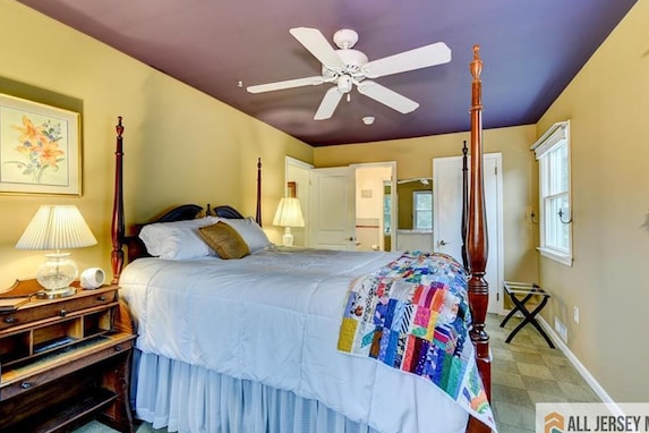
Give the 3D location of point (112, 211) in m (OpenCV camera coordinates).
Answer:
(-1.52, -0.04, 2.25)

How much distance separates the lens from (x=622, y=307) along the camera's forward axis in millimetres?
2053

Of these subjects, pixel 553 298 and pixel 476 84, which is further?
pixel 553 298

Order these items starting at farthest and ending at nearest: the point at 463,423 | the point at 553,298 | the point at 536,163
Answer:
1. the point at 536,163
2. the point at 553,298
3. the point at 463,423

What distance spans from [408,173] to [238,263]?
3.42 metres

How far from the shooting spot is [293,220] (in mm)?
4147

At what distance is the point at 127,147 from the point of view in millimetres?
2407

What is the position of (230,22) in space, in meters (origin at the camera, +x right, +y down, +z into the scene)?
(-0.59, -1.21, 1.95)

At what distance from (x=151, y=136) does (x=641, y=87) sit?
3319mm

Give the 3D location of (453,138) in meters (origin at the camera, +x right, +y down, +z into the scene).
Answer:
(1.86, -1.12, 4.62)

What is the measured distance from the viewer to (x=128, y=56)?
93.8 inches

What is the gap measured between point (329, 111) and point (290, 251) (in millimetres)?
1318

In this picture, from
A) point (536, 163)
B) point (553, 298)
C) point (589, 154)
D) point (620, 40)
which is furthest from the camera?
point (536, 163)

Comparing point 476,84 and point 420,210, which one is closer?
point 476,84

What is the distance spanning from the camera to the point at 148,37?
2.14 meters

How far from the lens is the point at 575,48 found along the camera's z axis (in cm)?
229

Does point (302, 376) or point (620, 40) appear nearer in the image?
point (302, 376)

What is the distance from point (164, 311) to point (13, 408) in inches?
33.8

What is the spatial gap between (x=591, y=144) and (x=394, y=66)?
1.76m

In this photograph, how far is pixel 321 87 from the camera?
294 centimetres

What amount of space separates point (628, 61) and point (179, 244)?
3098 mm

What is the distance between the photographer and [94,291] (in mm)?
1758

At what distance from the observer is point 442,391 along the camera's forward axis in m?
1.21
